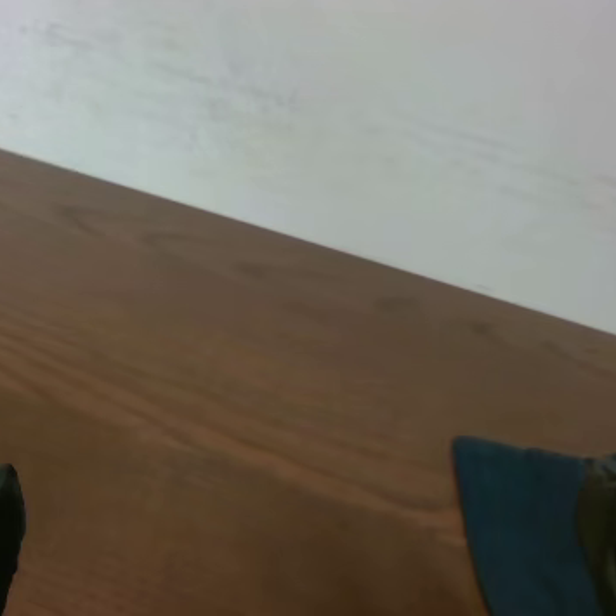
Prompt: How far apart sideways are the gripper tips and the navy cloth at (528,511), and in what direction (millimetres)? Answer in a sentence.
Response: The TCP must translate sideways to align with the navy cloth at (528,511), by 144mm right.

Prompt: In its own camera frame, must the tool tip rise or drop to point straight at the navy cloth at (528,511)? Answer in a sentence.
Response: To face the navy cloth at (528,511) head-on, the arm should shift in its camera frame down.

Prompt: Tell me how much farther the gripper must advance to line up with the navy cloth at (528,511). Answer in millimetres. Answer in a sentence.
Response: Looking down the gripper's axis, the fingertips are behind the navy cloth at (528,511) by 192mm.

